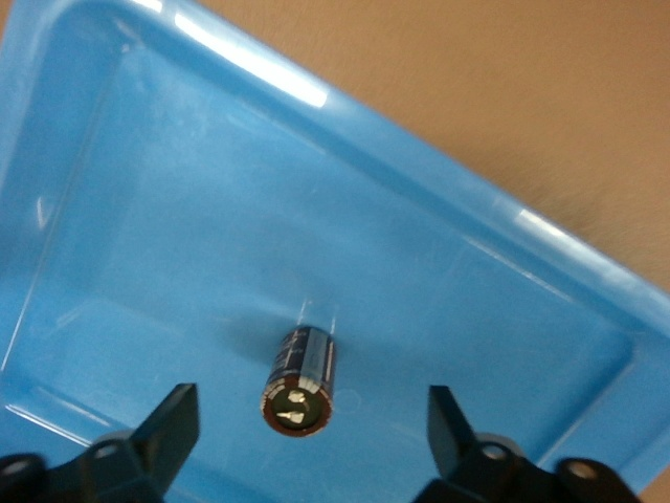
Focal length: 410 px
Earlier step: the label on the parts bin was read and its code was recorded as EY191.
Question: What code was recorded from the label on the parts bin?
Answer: The code was EY191.

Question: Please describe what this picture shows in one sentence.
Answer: The picture shows a single capacitor lying inside a blue plastic tray on a tan surface, with two black gripper fingers at the lower edge of the view.

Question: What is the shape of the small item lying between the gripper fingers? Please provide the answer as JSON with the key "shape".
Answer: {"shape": "cylindrical"}

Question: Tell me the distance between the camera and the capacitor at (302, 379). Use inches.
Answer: 6.6 inches

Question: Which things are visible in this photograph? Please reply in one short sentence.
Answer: A blue tray, a capacitor, two black gripper fingers and a tan surface are visible.

